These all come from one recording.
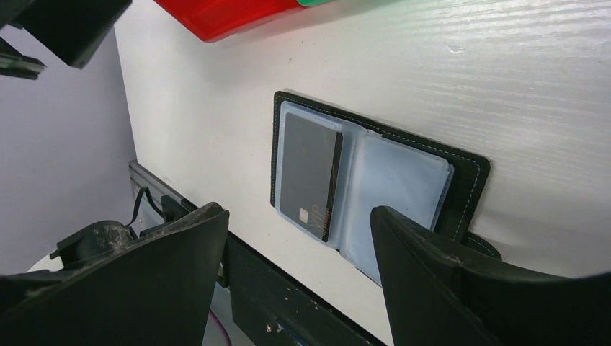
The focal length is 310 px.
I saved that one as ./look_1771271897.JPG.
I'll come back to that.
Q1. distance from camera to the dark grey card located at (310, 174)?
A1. 223mm

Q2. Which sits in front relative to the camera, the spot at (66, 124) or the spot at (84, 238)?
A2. the spot at (84, 238)

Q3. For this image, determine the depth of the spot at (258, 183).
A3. 303mm

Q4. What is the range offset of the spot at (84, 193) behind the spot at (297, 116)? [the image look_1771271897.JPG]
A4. 371mm

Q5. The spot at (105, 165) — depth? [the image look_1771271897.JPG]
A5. 605mm

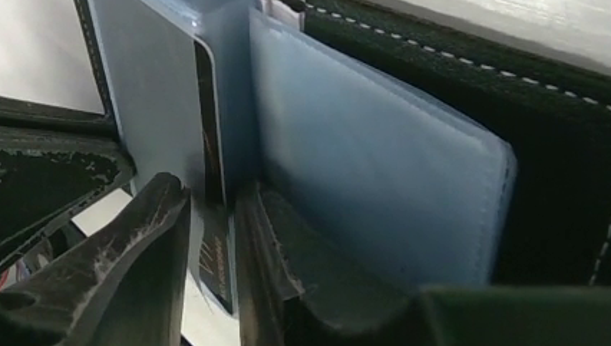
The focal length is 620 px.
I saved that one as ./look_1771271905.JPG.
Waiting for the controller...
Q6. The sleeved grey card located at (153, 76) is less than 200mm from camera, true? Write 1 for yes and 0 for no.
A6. 1

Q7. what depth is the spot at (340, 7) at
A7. 106mm

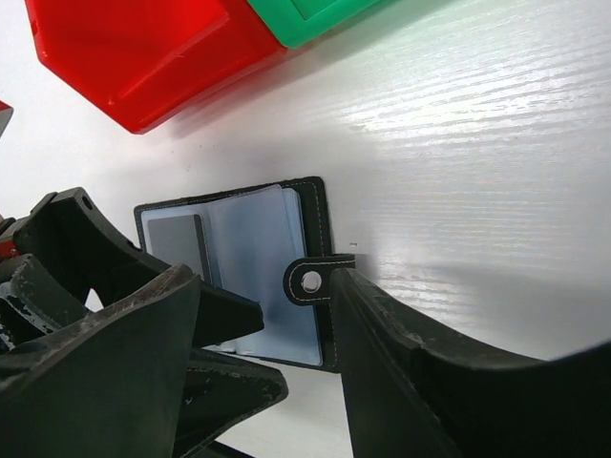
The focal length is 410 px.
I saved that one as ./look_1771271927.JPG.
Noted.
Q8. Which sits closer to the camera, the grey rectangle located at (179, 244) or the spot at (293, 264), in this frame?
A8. the spot at (293, 264)

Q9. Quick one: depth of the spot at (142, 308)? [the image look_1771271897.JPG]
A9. 71mm

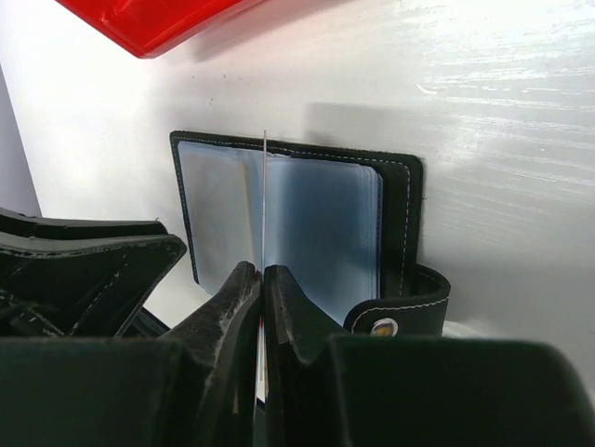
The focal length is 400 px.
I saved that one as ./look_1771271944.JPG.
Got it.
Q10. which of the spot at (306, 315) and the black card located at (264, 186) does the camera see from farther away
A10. the black card located at (264, 186)

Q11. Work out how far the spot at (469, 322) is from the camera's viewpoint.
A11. 147mm

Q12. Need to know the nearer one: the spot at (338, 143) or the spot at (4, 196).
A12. the spot at (338, 143)

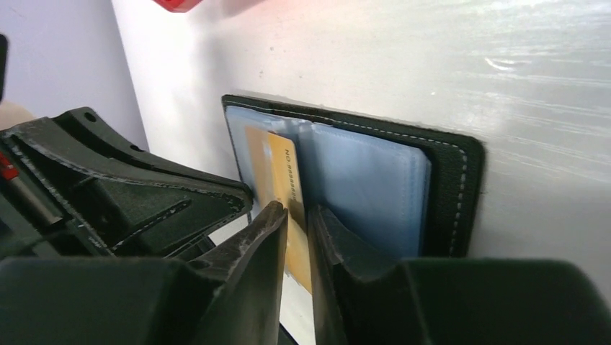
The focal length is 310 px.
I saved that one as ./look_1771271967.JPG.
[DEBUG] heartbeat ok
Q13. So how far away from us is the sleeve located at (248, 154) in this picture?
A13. 188mm

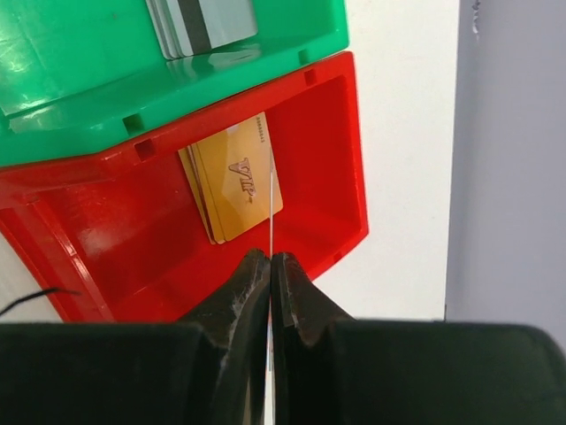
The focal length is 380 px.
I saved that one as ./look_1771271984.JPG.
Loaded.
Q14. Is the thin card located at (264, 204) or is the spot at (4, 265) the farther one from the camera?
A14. the thin card located at (264, 204)

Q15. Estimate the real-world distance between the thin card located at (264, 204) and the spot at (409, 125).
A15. 210mm

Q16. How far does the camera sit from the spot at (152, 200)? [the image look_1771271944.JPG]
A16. 297mm

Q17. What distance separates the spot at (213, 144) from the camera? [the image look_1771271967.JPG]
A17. 266mm

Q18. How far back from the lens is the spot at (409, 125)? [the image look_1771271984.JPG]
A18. 400mm

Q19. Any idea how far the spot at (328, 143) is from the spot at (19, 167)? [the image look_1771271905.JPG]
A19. 101mm

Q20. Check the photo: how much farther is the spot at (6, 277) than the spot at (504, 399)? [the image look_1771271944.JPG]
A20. 140mm

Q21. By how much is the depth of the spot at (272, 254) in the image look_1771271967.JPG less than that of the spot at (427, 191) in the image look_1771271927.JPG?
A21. 103mm

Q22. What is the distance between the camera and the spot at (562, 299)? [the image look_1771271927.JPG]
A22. 165mm

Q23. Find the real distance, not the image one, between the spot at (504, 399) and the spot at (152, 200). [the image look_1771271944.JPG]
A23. 295mm

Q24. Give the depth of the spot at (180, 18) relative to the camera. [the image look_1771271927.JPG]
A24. 250mm

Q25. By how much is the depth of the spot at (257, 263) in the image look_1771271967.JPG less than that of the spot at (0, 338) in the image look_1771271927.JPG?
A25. 62mm

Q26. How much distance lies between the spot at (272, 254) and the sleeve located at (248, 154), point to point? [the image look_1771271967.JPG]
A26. 112mm

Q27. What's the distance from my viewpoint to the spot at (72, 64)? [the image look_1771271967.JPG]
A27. 504mm

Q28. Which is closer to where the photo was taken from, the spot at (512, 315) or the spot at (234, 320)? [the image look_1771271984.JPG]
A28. the spot at (234, 320)

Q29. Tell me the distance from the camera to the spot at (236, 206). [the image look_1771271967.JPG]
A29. 186mm

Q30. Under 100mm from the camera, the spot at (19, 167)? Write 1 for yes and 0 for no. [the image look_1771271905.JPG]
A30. 0

